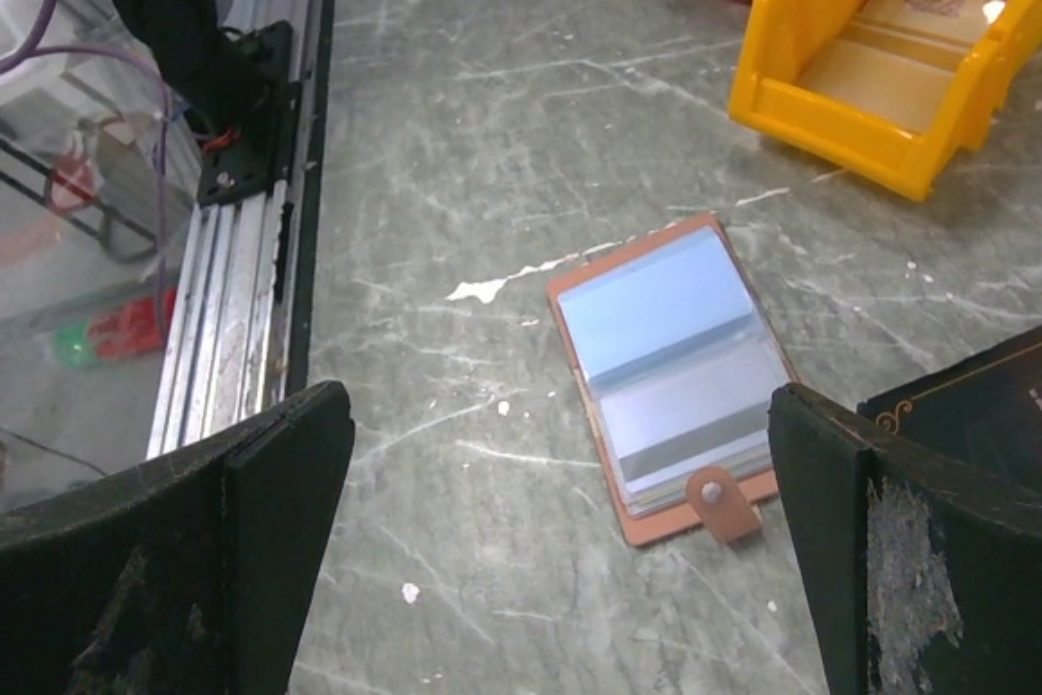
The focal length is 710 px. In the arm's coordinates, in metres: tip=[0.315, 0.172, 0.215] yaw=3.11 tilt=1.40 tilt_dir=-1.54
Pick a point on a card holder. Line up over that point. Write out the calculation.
Card holder: pixel (672, 371)
Where the gripper would land: (725, 557)
Gap right in the picture ≈ -0.018 m
Gap up in the picture ≈ 0.090 m
Picture right, in the arm's axes = (cos(yaw), sin(yaw)) = (cos(3.11), sin(3.11)) = (-1.000, 0.032)
Picture up, in the arm's axes = (-sin(yaw), cos(yaw)) = (-0.032, -1.000)
Move = gap right · picture right + gap up · picture up = -0.018 · (-1.000, 0.032) + 0.090 · (-0.032, -1.000) = (0.015, -0.091) m
New position = tip + move = (0.315, 0.172) + (0.015, -0.091) = (0.330, 0.081) m
Length of the move = √(0.015² + (-0.091)²) = 0.092 m
Lined up already (within 0.02 m)? 0.092 ≥ 0.02, so no
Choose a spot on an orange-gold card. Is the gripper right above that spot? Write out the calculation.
Orange-gold card: pixel (924, 2)
Where the gripper would land: (725, 557)
Gap right in the picture ≈ 0.146 m
Gap up in the picture ≈ 0.301 m
Picture right, in the arm's axes = (cos(yaw), sin(yaw)) = (cos(3.11), sin(3.11)) = (-1.000, 0.032)
Picture up, in the arm's axes = (-sin(yaw), cos(yaw)) = (-0.032, -1.000)
Move = gap right · picture right + gap up · picture up = 0.146 · (-1.000, 0.032) + 0.301 · (-0.032, -1.000) = (-0.156, -0.296) m
New position = tip + move = (0.315, 0.172) + (-0.156, -0.296) = (0.159, -0.124) m
Length of the move = √((-0.156)² + (-0.296)²) = 0.335 m
Lined up (within 0.02 m)? 0.335 ≥ 0.02, so no
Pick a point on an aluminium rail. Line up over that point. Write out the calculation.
Aluminium rail: pixel (240, 299)
Where the gripper would land: (725, 557)
Gap right in the picture ≈ -0.331 m
Gap up in the picture ≈ 0.195 m
Picture right, in the arm's axes = (cos(yaw), sin(yaw)) = (cos(3.11), sin(3.11)) = (-1.000, 0.032)
Picture up, in the arm's axes = (-sin(yaw), cos(yaw)) = (-0.032, -1.000)
Move = gap right · picture right + gap up · picture up = -0.331 · (-1.000, 0.032) + 0.195 · (-0.032, -1.000) = (0.325, -0.206) m
New position = tip + move = (0.315, 0.172) + (0.325, -0.206) = (0.640, -0.034) m
Length of the move = √(0.325² + (-0.206)²) = 0.385 m
Lined up already (within 0.02 m)? 0.385 ≥ 0.02, so no
